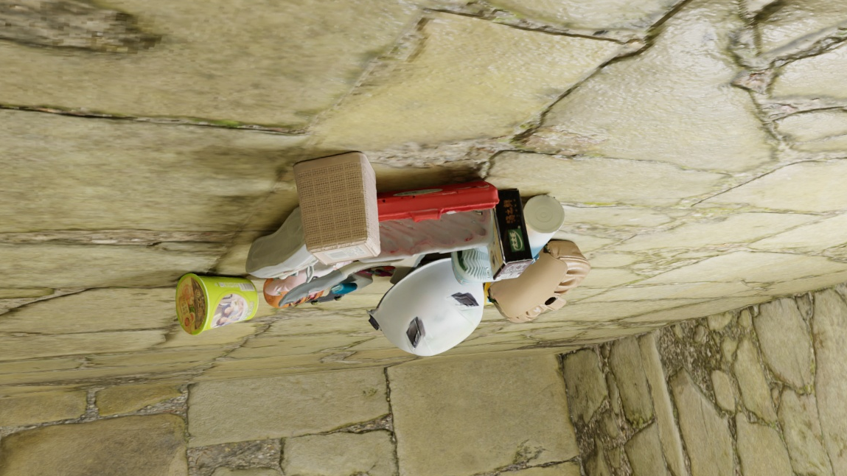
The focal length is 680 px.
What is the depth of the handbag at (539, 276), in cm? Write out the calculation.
Edge pixels: (499, 312), (581, 252)
Physical size ~ 20.5 cm
Size in pixels = sqrt((581 - 499)**2 + (312 - 252)**2) = 102 px
Distance from the camera = focal length * physical size / size in pixels = 680 * 20.5 / 102 = 136.7 cm
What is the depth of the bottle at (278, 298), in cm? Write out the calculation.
Edge pixels: (264, 282), (322, 296)
Physical size ~ 11.7 cm
Size in pixels = sqrt((322 - 264)**2 + (296 - 282)**2) = 60 px
Distance from the camera = focal length * physical size / size in pixels = 680 * 11.7 / 60 = 132.6 cm
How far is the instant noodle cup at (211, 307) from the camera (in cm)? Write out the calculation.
Edge pixels: (175, 303), (258, 303)
Physical size ~ 15.4 cm
Size in pixels = 258 - 175 = 83 px
Distance from the camera = focal length * physical size / size in pixels = 680 * 15.4 / 83 = 126.2 cm
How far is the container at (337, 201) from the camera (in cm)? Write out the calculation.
Edge pixels: (330, 155), (347, 261)
Physical size ~ 13.1 cm
Size in pixels = sqrt((347 - 330)**2 + (261 - 155)**2) = 107 px
Distance from the camera = focal length * physical size / size in pixels = 680 * 13.1 / 107 = 83.3 cm
